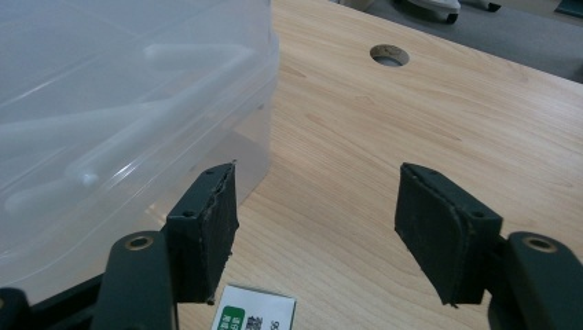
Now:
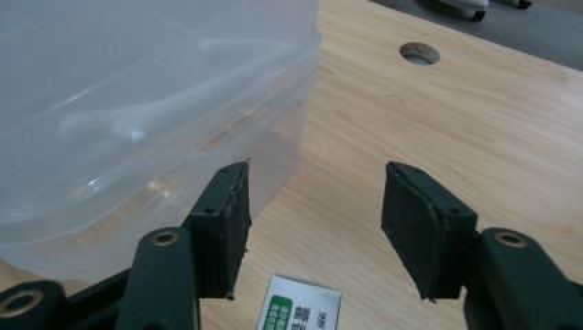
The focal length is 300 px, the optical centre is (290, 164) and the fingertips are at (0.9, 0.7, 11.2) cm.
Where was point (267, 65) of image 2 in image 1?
[225, 72]
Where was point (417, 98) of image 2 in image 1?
[387, 99]
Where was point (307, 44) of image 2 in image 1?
[265, 51]
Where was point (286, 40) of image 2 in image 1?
[244, 46]
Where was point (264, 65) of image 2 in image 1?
[222, 72]
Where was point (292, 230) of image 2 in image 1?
[261, 235]
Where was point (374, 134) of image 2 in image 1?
[344, 135]
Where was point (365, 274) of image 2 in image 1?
[335, 277]
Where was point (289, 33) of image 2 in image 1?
[245, 38]
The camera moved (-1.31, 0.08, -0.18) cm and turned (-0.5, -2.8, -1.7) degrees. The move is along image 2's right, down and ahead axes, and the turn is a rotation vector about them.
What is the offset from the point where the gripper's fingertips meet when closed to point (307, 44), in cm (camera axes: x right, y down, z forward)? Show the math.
Match in image 1: (265, 51)
Lens distortion: small
Without the rotation = (265, 51) rotated by (0.5, 2.8, 1.7) degrees = (283, 48)
Parallax in x = 283 - 307 = -24 px
Pixels from centre = 283 - 290 = -7 px
Depth = (focal length × move right - pixels from centre × move ahead) / parallax = (300 × (-1.31) - (-7) × (-0.18)) / (-24) = (-393 - 1.26) / (-24) = -394.26 / (-24) = 16.4 cm
Right of the camera = (x - centre x) × depth / focal length = (307 - 290) × 16.4 / 300 = 0.9 cm
Down from the camera = (y - centre y) × depth / focal length = (44 - 164) × 16.4 / 300 = -6.6 cm
Offset = (right, down, depth) - fingertips = (0.9, -6.6, 16.4) - (0.9, 0.7, 11.2) = (0.0, -7.3, 5.2) cm
Between the fingers? no
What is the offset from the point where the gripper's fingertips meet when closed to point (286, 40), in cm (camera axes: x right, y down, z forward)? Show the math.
Match in image 1: (244, 46)
Lens distortion: small
Without the rotation = (244, 46) rotated by (0.5, 2.8, 1.7) degrees = (262, 43)
Parallax in x = 262 - 286 = -24 px
Pixels from centre = 262 - 290 = -28 px
Depth = (focal length × move right - pixels from centre × move ahead) / parallax = (300 × (-1.31) - (-28) × (-0.18)) / (-24) = (-393 - 5.04) / (-24) = -398.04 / (-24) = 16.6 cm
Right of the camera = (x - centre x) × depth / focal length = (286 - 290) × 16.6 / 300 = -0.2 cm
Down from the camera = (y - centre y) × depth / focal length = (40 - 164) × 16.6 / 300 = -6.9 cm
Offset = (right, down, depth) - fingertips = (-0.2, -6.9, 16.6) - (0.9, 0.7, 11.2) = (-1.1, -7.6, 5.4) cm
Between the fingers? no
